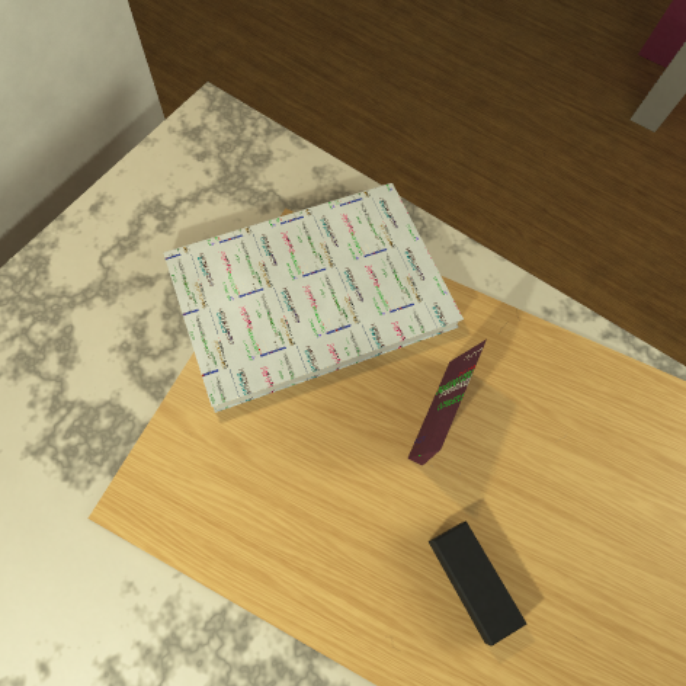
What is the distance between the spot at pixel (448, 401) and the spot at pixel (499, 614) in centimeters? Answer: 15.0
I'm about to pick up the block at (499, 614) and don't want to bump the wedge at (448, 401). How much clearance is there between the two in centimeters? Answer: 5.0
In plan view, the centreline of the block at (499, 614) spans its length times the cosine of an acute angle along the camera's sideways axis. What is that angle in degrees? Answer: 62
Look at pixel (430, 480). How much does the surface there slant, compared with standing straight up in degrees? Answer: 90
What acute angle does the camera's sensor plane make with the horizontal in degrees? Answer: 23
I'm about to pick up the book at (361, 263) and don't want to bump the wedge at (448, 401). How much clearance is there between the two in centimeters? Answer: 2.6
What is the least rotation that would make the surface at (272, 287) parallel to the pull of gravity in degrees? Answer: 90
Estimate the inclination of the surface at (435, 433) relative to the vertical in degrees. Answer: 12
